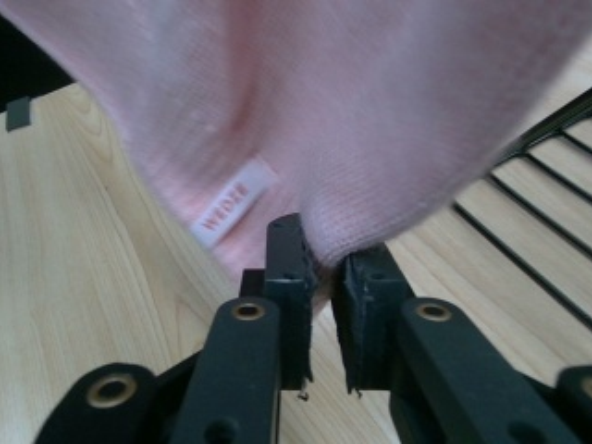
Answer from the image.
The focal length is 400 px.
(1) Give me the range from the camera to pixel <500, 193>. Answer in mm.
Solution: Approximately 242 mm
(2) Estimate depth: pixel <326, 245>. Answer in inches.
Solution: Approximately 3.6 in
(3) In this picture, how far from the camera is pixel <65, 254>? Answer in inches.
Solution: Approximately 9.8 in
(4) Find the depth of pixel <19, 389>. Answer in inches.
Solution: Approximately 7.8 in
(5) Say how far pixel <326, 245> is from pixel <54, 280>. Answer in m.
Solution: Approximately 0.214 m
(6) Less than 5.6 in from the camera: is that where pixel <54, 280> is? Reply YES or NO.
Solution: NO
